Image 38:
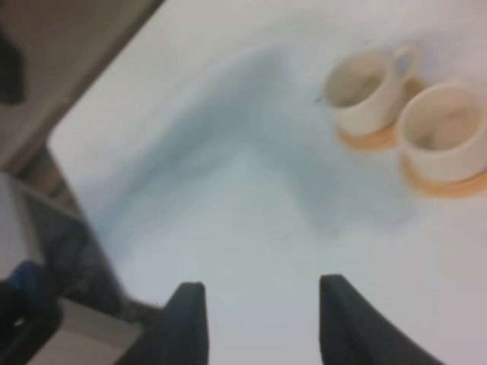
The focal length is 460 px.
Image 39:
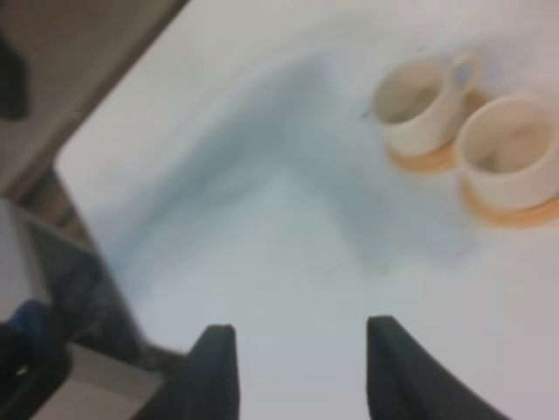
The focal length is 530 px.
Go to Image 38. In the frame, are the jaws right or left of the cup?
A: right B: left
B
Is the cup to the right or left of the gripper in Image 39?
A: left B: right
B
